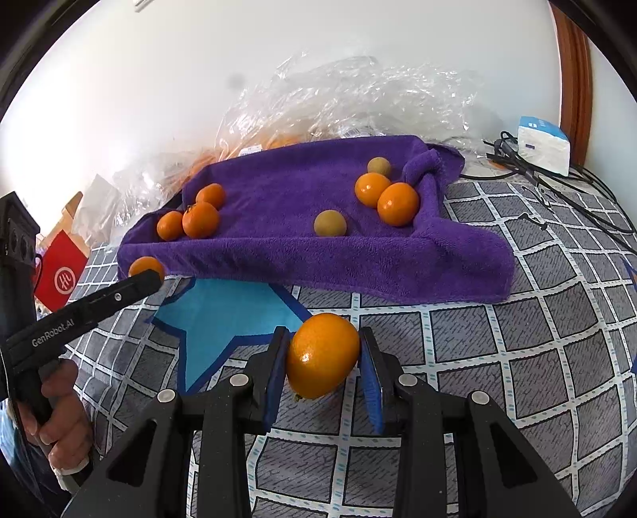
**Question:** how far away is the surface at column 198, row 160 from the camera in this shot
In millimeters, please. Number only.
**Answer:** 385

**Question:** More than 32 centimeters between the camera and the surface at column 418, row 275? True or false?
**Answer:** False.

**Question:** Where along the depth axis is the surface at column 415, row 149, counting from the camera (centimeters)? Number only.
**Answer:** 23.1

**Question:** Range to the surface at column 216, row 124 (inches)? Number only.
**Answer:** 16.4

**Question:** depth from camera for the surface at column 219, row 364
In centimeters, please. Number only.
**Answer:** 14.4

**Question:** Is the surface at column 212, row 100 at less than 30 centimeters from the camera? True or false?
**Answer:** False.

